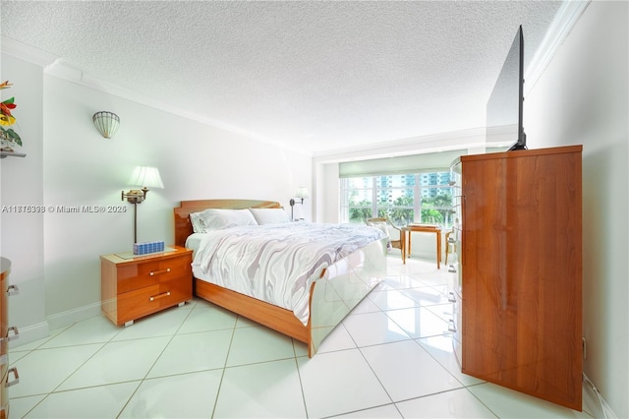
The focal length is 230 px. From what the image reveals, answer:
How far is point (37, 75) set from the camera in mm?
1867

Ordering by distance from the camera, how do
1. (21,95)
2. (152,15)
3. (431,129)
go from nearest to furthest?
(152,15) < (21,95) < (431,129)

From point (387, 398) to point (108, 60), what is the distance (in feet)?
10.8

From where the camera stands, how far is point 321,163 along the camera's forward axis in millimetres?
5848

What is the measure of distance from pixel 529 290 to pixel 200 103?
11.5 feet

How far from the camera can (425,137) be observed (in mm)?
4133

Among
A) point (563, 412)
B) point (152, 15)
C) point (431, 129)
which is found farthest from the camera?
point (431, 129)

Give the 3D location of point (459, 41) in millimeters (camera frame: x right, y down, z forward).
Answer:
(1115, -1288, 1741)

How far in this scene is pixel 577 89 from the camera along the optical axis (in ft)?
4.78

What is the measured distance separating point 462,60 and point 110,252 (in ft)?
12.5

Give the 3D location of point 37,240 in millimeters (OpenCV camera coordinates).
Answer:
(-2280, 255, 1866)

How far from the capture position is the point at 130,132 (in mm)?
2506

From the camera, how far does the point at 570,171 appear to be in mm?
1158

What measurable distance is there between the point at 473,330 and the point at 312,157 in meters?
4.86

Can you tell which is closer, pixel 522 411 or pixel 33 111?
pixel 522 411

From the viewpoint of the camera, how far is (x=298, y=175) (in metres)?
5.22

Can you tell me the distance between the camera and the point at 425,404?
4.03 ft

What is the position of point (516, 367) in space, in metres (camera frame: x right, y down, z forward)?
(1.13, 0.88, 1.26)

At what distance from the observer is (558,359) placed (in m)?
1.17

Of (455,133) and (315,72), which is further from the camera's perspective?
(455,133)

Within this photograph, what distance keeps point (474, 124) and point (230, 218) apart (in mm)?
3935

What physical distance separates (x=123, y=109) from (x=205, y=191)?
1.26 m
